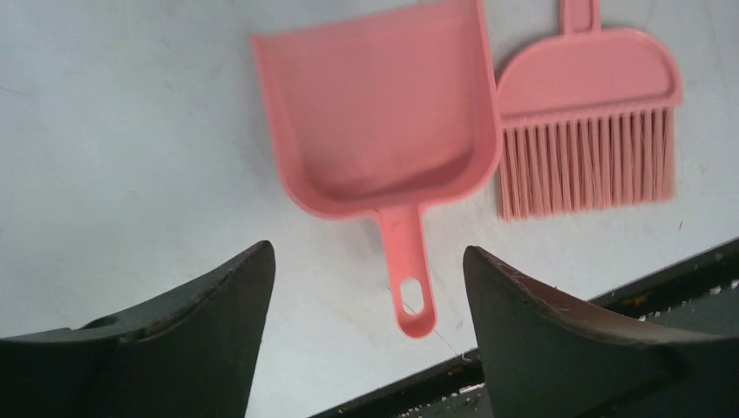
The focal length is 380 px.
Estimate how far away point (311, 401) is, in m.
0.295
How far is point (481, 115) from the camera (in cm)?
24.7
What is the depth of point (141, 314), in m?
0.079
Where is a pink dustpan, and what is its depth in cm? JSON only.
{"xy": [378, 82], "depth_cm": 24.6}
